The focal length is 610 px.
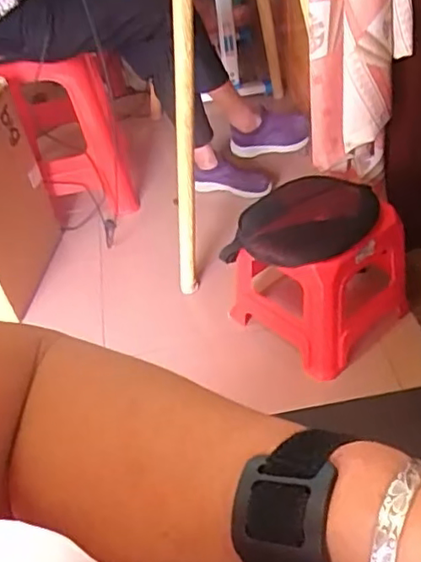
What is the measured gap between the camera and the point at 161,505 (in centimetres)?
23.6

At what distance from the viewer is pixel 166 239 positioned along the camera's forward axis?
1708 mm

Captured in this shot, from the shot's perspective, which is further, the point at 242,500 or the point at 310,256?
the point at 310,256

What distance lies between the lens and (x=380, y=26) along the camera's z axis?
1081 millimetres

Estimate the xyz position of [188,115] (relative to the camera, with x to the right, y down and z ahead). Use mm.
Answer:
(-47, -373, 1403)

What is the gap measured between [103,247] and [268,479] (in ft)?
5.27

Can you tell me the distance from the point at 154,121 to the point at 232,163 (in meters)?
0.50

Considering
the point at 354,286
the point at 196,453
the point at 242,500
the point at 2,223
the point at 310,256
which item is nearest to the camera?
the point at 242,500

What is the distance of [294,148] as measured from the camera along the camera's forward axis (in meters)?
1.73

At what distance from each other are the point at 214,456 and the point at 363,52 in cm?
104.0

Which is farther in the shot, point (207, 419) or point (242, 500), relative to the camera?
point (207, 419)

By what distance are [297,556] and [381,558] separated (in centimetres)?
3.1

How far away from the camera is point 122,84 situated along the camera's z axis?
8.118 ft

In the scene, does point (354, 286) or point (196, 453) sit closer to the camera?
point (196, 453)

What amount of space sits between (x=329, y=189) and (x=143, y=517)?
113.1 cm

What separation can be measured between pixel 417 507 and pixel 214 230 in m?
1.76

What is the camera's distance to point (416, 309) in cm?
142.3

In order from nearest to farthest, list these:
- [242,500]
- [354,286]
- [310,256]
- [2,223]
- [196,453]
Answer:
1. [242,500]
2. [196,453]
3. [310,256]
4. [354,286]
5. [2,223]

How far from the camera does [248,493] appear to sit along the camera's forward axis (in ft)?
0.70

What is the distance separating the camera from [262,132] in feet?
5.66

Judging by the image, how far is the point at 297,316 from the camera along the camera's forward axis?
4.068 feet

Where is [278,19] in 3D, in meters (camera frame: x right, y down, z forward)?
(0.280, -1.054, 2.501)

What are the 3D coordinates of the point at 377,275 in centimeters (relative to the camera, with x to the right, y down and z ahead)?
(36.5, -1.1, 131.2)
